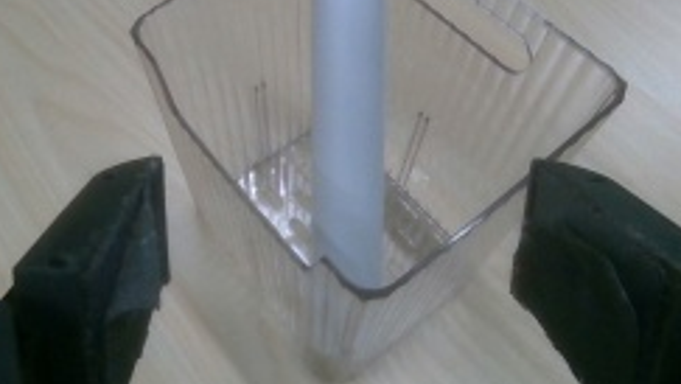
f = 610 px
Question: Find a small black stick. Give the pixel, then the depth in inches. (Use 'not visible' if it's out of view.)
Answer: not visible

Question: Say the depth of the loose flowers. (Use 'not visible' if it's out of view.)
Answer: not visible

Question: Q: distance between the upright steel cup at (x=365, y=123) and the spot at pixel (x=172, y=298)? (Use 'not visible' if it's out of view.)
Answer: not visible

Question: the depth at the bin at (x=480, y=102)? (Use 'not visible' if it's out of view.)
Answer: 8.2 inches

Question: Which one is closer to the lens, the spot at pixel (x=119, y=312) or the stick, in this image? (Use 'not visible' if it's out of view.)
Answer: the spot at pixel (x=119, y=312)

